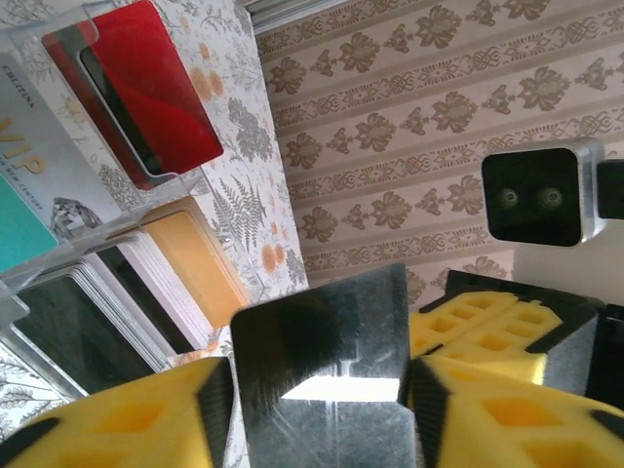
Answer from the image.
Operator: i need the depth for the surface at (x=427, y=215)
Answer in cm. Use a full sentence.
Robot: In this image, the depth of the surface at (x=427, y=215) is roughly 66.5 cm.
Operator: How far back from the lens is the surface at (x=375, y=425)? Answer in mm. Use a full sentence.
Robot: Looking through the camera, the surface at (x=375, y=425) is about 101 mm away.
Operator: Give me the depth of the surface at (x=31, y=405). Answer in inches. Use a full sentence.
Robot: The camera is separated from the surface at (x=31, y=405) by 8.3 in.
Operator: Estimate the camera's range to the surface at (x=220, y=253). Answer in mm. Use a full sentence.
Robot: Along the camera's viewing axis, the surface at (x=220, y=253) is 239 mm out.
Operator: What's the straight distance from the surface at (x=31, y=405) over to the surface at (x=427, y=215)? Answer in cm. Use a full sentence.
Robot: Measured in 3D, the distance from the surface at (x=31, y=405) to the surface at (x=427, y=215) is 59.1 cm.
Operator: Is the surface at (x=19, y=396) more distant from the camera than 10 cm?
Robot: yep
